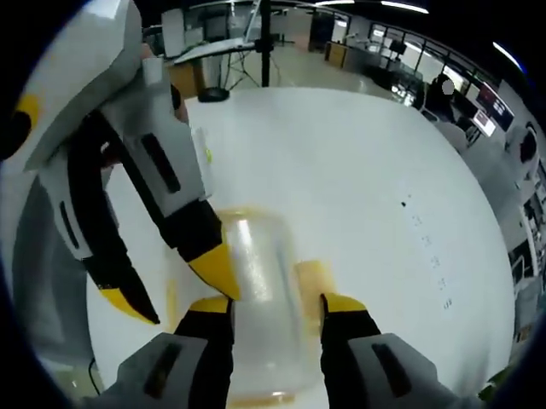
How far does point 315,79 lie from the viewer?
2600 millimetres

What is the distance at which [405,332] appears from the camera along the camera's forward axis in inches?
6.22

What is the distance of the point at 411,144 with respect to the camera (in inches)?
15.67

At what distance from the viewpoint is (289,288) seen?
0.20 metres

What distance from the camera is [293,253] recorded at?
0.22 m

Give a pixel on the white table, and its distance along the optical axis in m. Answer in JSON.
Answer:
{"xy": [359, 170], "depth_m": 0.308}

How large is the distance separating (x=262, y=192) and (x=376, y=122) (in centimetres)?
43.3

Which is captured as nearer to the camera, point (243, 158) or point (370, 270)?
point (370, 270)

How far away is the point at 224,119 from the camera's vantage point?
1.241 ft

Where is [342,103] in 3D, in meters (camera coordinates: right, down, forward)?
(0.212, -0.337, 0.473)

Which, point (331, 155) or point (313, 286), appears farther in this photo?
point (331, 155)

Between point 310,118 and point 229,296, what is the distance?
1.396ft

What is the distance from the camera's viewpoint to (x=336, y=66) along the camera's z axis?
3.38m

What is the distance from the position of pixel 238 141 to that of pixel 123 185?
0.851 ft

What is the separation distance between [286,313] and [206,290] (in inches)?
3.84

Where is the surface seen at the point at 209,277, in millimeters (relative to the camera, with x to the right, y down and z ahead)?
(-35, 36, 86)

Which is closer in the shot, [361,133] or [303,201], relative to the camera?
[303,201]

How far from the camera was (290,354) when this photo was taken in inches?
6.10
